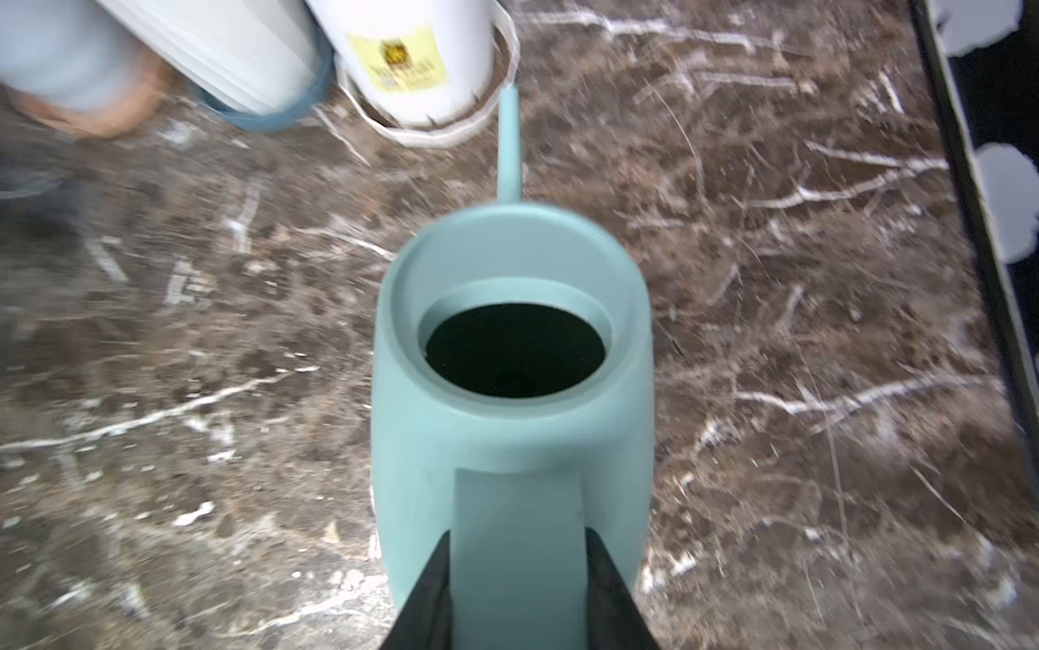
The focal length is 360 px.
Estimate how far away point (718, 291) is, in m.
0.303
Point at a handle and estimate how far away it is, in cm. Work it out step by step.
Pixel: (517, 570)
Endpoints: (449, 559), (586, 559)
Span in the image = 586 - 449 = 137 px
Real span ≈ 2.6 cm
Depth = focal length * real span / span in the image = 360 * 2.6 / 137 = 6.8 cm
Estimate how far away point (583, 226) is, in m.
0.101
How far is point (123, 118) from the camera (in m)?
0.352
